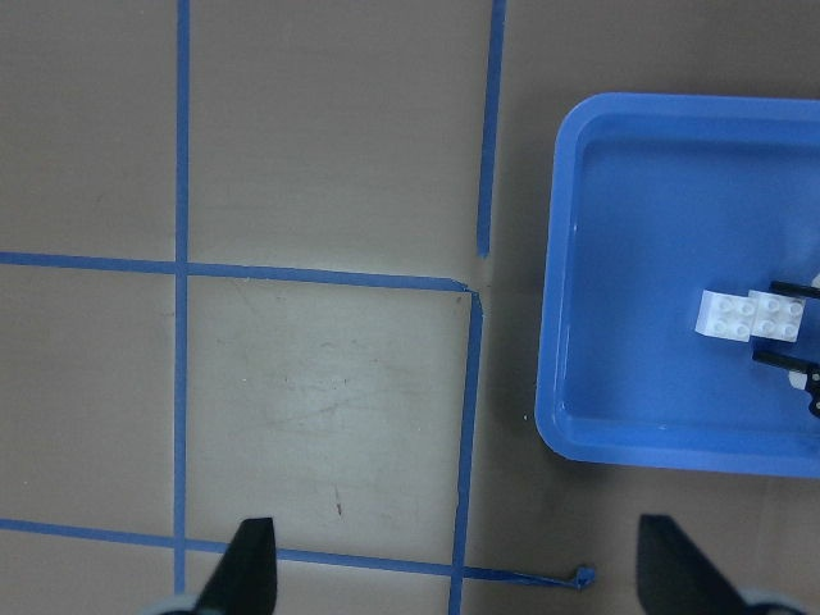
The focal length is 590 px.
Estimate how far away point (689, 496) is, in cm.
47.3
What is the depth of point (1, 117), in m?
0.48
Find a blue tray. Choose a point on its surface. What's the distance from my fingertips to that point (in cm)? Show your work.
Where the fingertips would meet: pixel (459, 523), depth ≈ 16.0 cm
Blue tray: pixel (684, 195), depth ≈ 44.3 cm
Ahead = object depth - fingertip depth = 44.3 - 16.0 = 28.3 cm
Right of the fingertips ≈ 19.0 cm
Down from the fingertips ≈ -14.3 cm
Total distance = sqrt(ahead^2 + right^2 + down^2) = sqrt(28.3^2 + 19.0^2 + (-14.3)^2) = 37.0 cm
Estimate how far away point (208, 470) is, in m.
0.51
